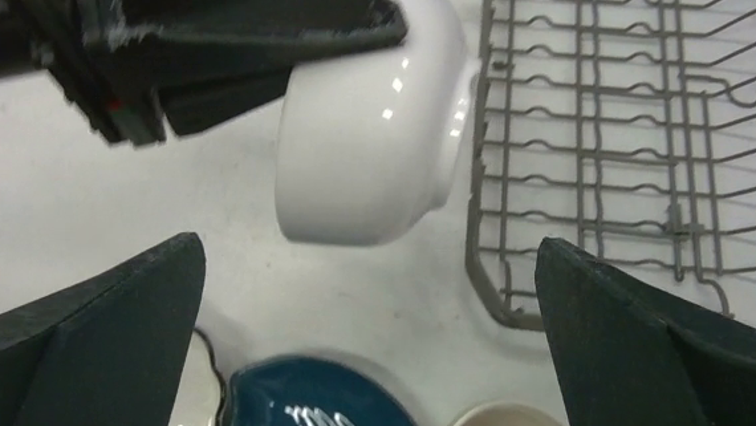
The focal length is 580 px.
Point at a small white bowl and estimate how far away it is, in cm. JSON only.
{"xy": [378, 141], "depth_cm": 17.5}
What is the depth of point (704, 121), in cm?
45.2
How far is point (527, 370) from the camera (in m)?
0.403
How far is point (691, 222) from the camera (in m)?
0.423
